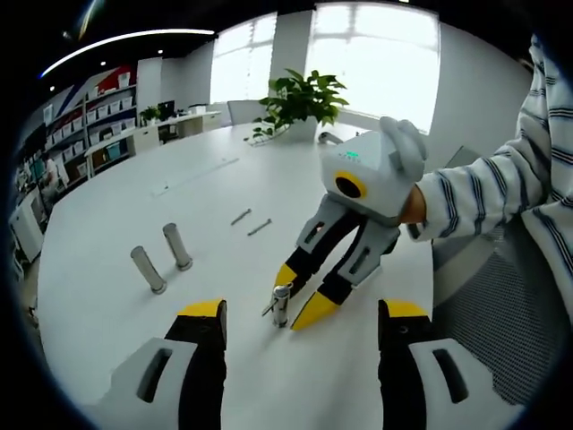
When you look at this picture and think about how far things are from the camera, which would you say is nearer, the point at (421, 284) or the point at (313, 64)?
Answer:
The point at (421, 284)
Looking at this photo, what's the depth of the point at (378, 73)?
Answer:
171.4 centimeters
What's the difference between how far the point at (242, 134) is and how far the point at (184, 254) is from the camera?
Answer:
70.1 centimeters
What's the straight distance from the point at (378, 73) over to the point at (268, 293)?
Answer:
267.5 centimeters
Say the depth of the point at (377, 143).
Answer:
12.3 centimeters
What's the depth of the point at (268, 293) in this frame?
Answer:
20.9 centimeters
